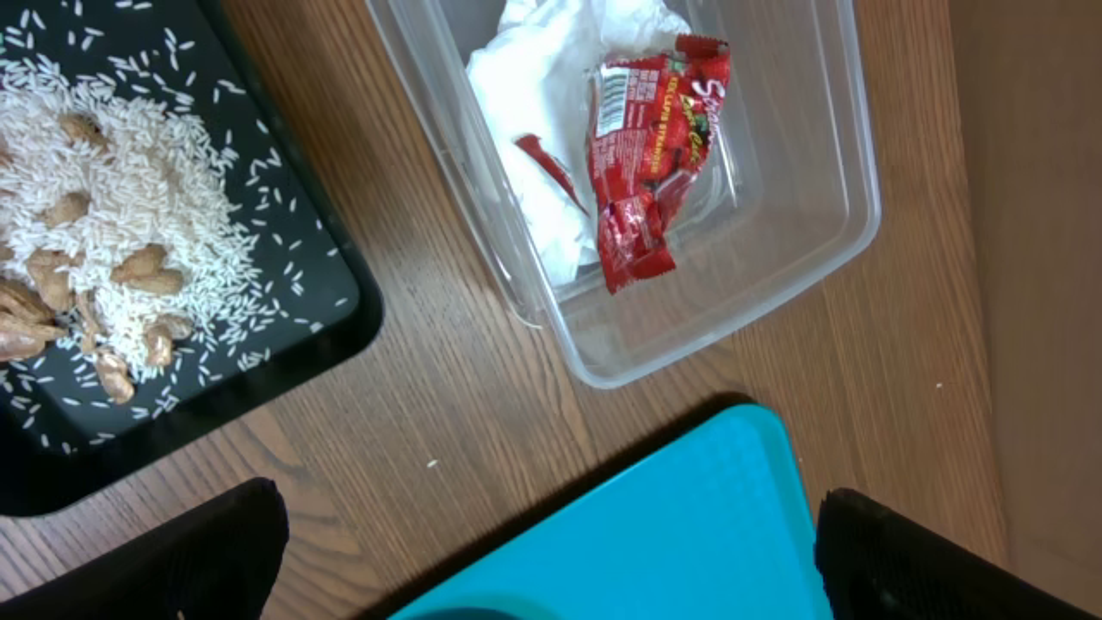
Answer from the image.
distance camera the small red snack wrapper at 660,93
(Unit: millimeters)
The small red snack wrapper at 660,93 is at a depth of 267 mm.
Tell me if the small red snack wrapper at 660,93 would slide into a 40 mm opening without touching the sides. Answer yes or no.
no
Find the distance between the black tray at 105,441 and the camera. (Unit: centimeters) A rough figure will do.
The estimated depth of the black tray at 105,441 from the camera is 27 cm.
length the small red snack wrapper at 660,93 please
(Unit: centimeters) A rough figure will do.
The physical length of the small red snack wrapper at 660,93 comes to roughly 11 cm.
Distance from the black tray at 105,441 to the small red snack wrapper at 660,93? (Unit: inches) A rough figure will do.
Measured point to point, the small red snack wrapper at 660,93 and the black tray at 105,441 are 13 in apart.
